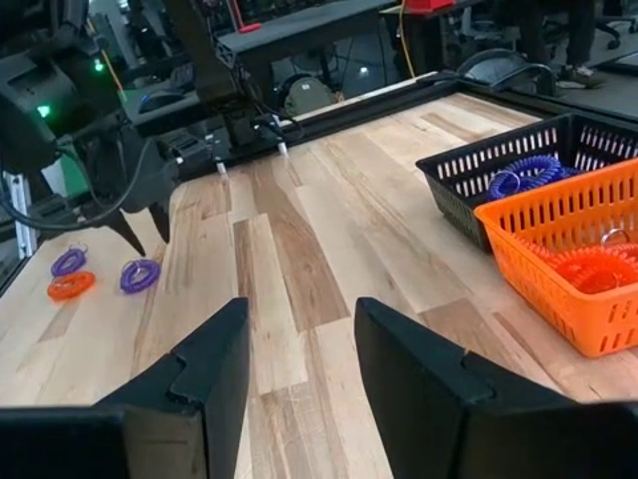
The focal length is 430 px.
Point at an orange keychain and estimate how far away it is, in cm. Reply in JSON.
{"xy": [67, 288], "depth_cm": 50.4}
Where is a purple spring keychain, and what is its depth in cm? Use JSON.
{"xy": [141, 272], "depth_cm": 49.5}
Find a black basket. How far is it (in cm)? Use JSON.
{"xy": [589, 140], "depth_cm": 37.8}
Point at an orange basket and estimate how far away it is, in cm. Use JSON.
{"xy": [628, 197], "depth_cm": 30.4}
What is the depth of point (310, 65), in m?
3.250
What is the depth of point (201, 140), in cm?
78.0
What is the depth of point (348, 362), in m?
0.293
